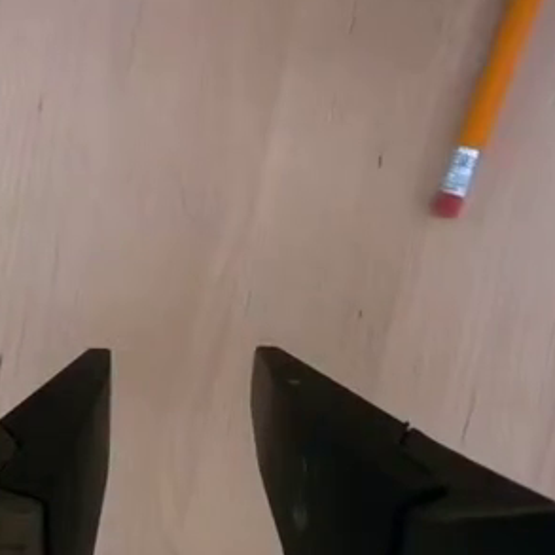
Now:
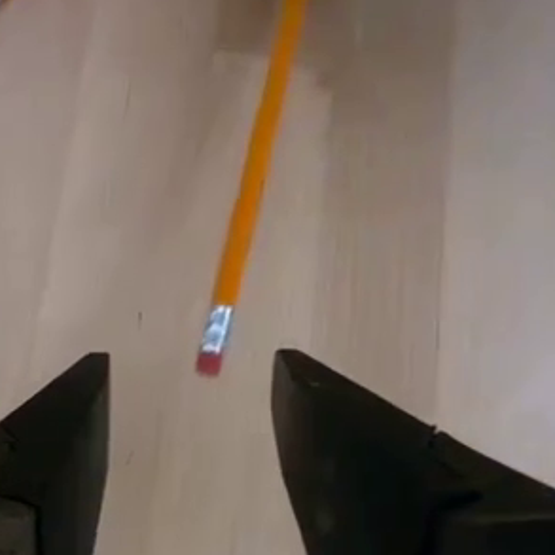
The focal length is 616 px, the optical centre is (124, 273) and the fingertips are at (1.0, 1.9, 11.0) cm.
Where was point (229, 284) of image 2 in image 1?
[479, 123]
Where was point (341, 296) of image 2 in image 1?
out of view
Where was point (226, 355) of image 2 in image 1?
[467, 202]
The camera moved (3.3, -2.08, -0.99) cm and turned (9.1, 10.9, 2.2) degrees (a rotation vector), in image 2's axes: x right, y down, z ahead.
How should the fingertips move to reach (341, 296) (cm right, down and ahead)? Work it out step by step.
In image 1: out of view, so can't triangulate
Estimated depth ≈ 21.8 cm
Right of the camera = (x - centre x) × depth / focal length = (341 - 124) × 21.8 / 616 = 7.7 cm
Down from the camera = (y - centre y) × depth / focal length = (296 - 273) × 21.8 / 616 = 0.8 cm
Offset = (right, down, depth) - fingertips = (7.7, 0.8, 21.8) - (1.0, 1.9, 11.0) = (6.7, -1.1, 10.8) cm
Between the fingers? no
